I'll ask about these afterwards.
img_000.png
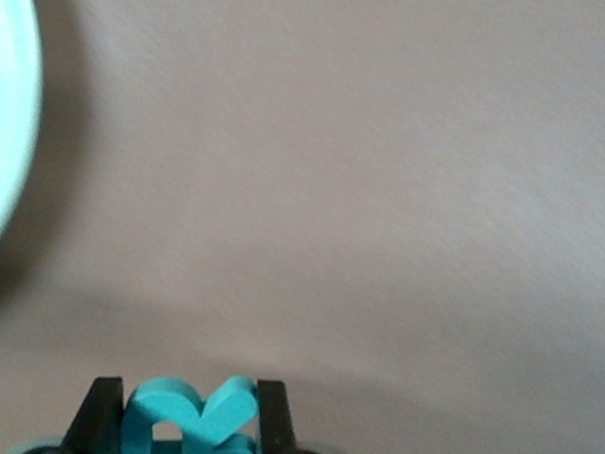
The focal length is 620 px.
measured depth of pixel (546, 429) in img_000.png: 9.2 inches
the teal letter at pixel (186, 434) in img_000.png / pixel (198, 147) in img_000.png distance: 4.0 inches
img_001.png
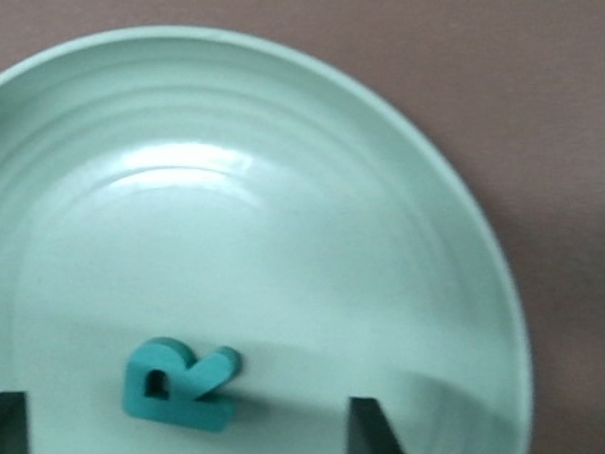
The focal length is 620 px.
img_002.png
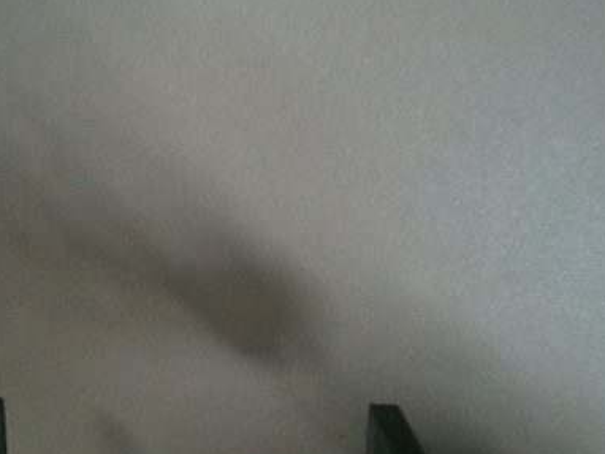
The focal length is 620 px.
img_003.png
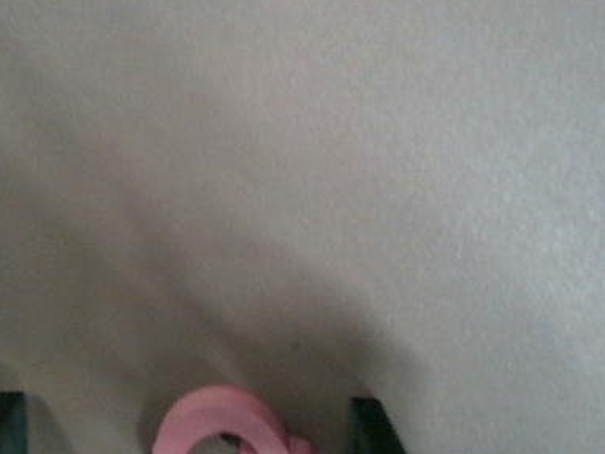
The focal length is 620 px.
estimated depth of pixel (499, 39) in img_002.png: 7.1 inches
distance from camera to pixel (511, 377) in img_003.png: 5.9 inches
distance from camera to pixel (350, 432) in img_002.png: 8.0 inches
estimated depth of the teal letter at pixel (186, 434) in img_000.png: 5.8 inches
